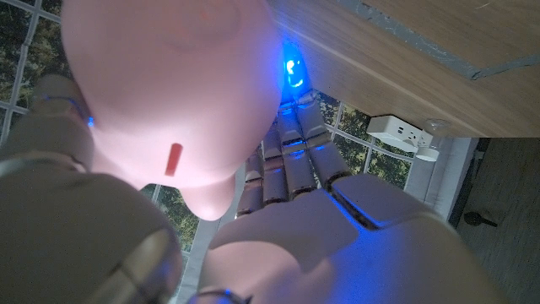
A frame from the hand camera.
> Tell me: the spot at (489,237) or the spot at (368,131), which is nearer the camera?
The spot at (368,131).
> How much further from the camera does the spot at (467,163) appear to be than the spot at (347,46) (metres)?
Around 0.211 m.
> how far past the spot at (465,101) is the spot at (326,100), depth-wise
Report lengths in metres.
Around 0.191 m.
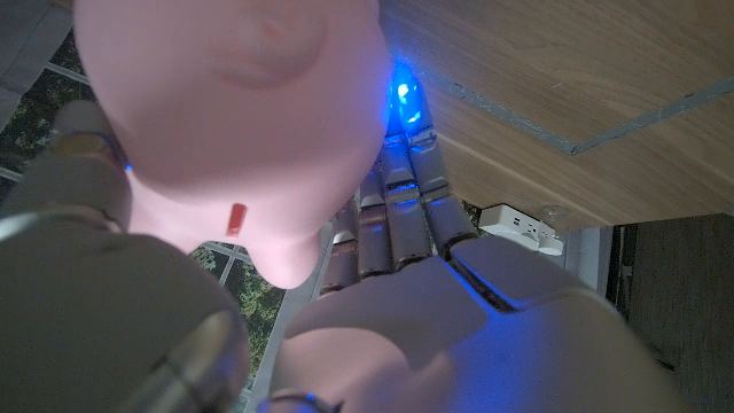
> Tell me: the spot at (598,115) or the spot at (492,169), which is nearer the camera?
The spot at (598,115).
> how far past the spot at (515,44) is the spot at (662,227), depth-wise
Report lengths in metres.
Around 1.102 m.
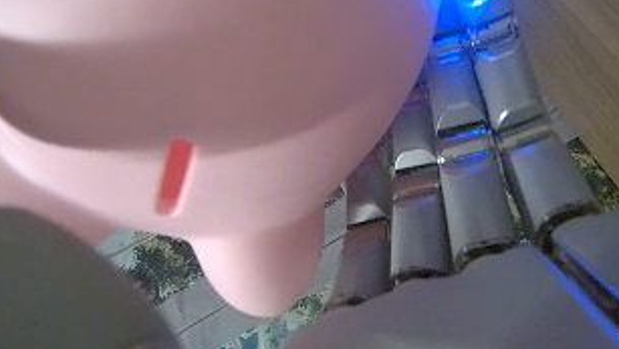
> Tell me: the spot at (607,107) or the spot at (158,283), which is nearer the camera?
The spot at (607,107).
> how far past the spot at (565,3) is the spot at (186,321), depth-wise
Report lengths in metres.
Around 0.213 m.
